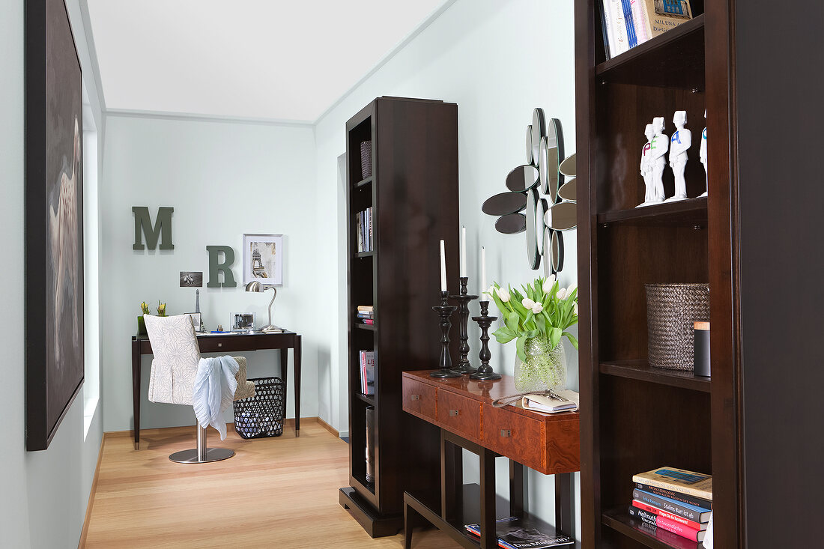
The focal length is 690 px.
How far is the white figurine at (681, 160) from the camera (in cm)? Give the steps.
Opposite edges: (683, 110), (676, 200)
Physical size ≈ 20.4 cm
Size in the image = √((683 - 676)² + (200 - 110)²) = 90 px
Distance = focal length × physical size / size in the image = 690 × 20.4 / 90 = 156.4 cm
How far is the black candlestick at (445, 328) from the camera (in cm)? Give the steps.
Opposite edges: (445, 290), (445, 378)
Physical size ≈ 38.5 cm
Size in the image = 378 - 290 = 88 px
Distance = focal length × physical size / size in the image = 690 × 38.5 / 88 = 301.9 cm
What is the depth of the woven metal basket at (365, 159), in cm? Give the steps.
Opposite edges: (365, 140), (365, 179)
Physical size ≈ 19.8 cm
Size in the image = 179 - 140 = 39 px
Distance = focal length × physical size / size in the image = 690 × 19.8 / 39 = 350.3 cm
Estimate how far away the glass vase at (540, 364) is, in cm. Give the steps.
Opposite edges: (540, 336), (540, 390)
Physical size ≈ 18.0 cm
Size in the image = 390 - 336 = 54 px
Distance = focal length × physical size / size in the image = 690 × 18.0 / 54 = 230.0 cm
